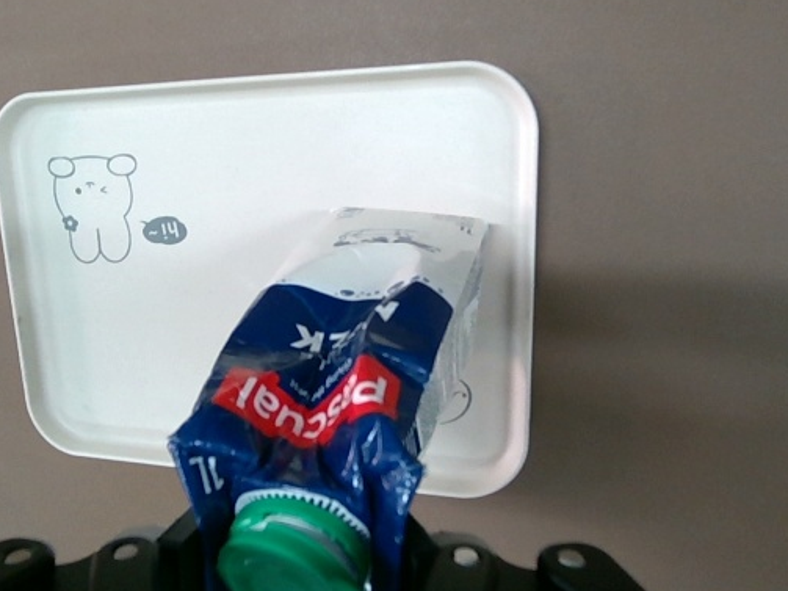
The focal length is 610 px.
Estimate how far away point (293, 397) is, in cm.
14.8
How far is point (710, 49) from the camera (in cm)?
26.2
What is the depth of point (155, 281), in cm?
35.3
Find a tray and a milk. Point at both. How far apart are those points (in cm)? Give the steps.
Tray: pixel (265, 162), depth ≈ 32.1 cm
Milk: pixel (345, 375), depth ≈ 14.8 cm
Offset in the image plane ≈ 9.7 cm
Depth offset = 32.1 - 14.8 = 17.3 cm
Distance = √(offset in the image plane² + depth offset²) = √(9.7² + 17.3²) = 19.8 cm
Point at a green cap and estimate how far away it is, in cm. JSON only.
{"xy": [298, 582], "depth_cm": 12.1}
